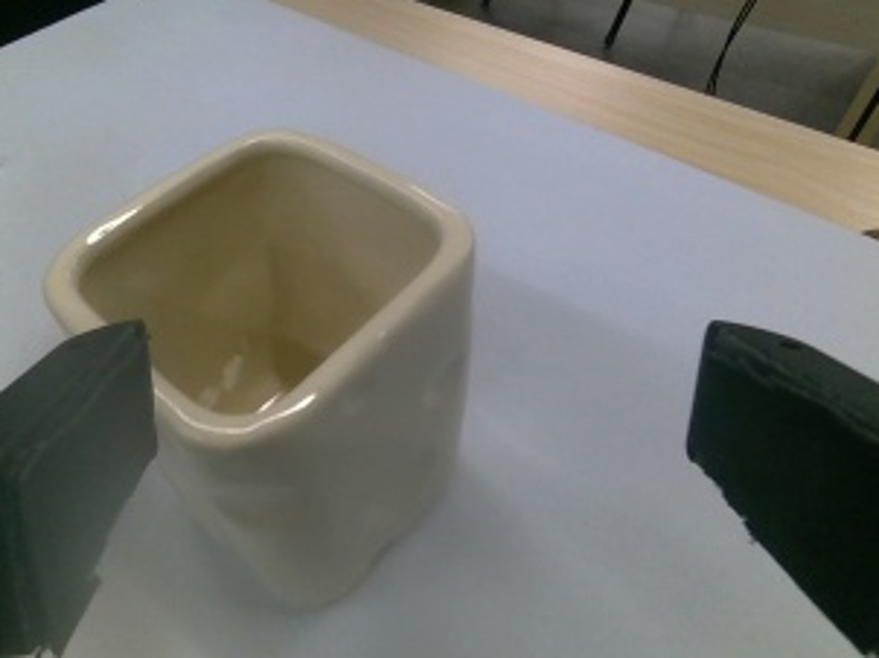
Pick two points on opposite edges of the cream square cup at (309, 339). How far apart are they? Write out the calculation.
True span: about 12.2 cm
Edge pixels: (190, 166), (427, 509)
Span in the image = sqrt((427 - 190)^2 + (509 - 166)^2) = 417 px
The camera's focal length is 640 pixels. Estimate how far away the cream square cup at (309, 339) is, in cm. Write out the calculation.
Depth = focal length * true span / span in the image = 640 * 12.2 / 417 = 18.7 cm
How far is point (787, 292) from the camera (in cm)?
25.9
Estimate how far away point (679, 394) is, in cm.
23.3
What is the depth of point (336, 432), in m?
0.127
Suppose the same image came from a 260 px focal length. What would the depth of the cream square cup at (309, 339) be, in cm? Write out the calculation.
Depth = focal length * true span / span in the image = 260 * 12.2 / 417 = 7.6 cm
